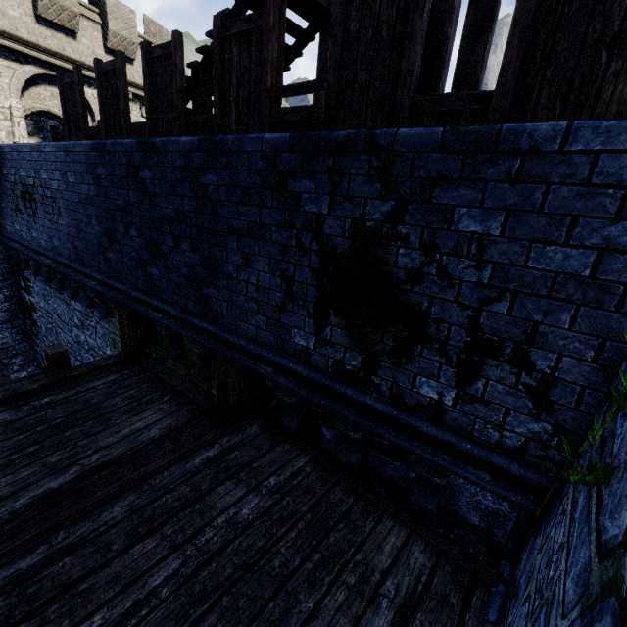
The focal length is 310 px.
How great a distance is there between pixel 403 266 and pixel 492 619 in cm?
319

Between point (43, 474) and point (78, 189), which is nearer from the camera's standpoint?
point (43, 474)

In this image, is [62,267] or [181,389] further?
[62,267]

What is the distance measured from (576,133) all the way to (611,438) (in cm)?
181

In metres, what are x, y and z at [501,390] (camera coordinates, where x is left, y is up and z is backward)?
(-1.52, -0.62, -2.54)

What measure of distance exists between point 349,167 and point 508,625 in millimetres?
3988

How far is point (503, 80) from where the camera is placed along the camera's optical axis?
9.21 ft

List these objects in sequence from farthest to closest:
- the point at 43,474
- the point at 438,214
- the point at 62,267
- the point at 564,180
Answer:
the point at 62,267
the point at 43,474
the point at 438,214
the point at 564,180

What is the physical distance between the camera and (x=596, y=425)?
175 centimetres

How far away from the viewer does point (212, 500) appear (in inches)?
142

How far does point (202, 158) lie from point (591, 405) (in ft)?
15.1

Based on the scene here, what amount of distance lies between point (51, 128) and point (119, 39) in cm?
885

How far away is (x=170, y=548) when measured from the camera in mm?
3084

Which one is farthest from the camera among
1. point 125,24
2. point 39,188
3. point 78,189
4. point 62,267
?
point 125,24

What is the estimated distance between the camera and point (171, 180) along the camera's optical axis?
4.42 meters

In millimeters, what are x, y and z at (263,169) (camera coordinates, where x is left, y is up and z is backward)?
(553, 1574, -3438)

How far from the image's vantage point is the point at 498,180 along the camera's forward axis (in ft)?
7.34

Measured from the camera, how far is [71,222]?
22.3 feet

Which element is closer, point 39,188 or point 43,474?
point 43,474

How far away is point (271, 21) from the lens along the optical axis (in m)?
3.96

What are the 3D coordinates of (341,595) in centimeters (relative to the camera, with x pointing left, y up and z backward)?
(-25, -255, -284)

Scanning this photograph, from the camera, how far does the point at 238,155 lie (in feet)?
11.8

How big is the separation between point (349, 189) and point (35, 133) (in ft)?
82.1
